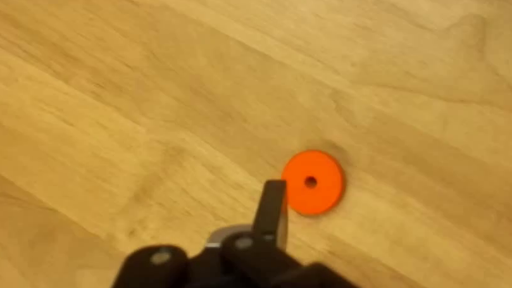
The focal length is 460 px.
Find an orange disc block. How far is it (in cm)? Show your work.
Position in the image: (322, 185)
Edges: (306, 150), (321, 214)
Size in pixels = sqrt((321 - 306)^2 + (214 - 150)^2) = 66 px
Actual size: about 3.8 cm
Depth = focal length * actual size / size in pixels = 460 * 3.8 / 66 = 26.5 cm
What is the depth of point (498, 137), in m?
0.26
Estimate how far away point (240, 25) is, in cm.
28.6
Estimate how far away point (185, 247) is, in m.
0.29
